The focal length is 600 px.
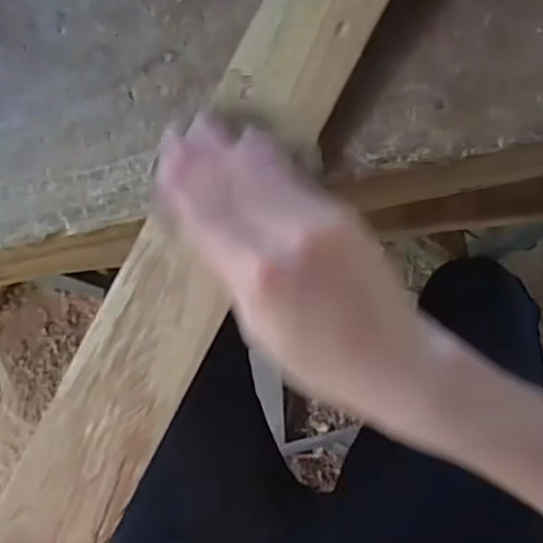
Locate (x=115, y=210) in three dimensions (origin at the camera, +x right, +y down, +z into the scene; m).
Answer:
(-0.087, -0.035, 0.342)

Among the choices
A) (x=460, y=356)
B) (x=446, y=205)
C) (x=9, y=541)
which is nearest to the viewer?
(x=460, y=356)

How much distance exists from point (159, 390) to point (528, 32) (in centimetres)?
30.0

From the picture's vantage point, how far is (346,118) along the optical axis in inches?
13.46

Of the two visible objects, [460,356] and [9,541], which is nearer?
[460,356]

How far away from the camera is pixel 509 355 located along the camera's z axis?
2.247ft

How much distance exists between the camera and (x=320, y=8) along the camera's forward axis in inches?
13.28

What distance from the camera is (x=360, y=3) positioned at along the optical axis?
1.100ft

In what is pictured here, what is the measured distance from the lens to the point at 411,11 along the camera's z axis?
35.0 centimetres

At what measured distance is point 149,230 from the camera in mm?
335

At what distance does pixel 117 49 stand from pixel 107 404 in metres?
0.204

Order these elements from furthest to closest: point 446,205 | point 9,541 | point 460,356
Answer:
1. point 446,205
2. point 9,541
3. point 460,356

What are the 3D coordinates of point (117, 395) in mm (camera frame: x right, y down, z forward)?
(-83, 67, 333)

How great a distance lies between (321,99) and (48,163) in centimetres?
16.0

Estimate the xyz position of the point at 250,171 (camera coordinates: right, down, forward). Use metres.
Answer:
(-0.010, -0.053, 0.317)

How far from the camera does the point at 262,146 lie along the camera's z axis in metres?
0.325

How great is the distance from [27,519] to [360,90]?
301mm

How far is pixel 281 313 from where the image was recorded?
0.279m

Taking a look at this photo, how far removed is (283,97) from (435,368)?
168 millimetres

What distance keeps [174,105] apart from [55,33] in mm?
83

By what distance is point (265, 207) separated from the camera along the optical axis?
11.79 inches

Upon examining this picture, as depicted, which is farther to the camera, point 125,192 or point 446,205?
point 446,205
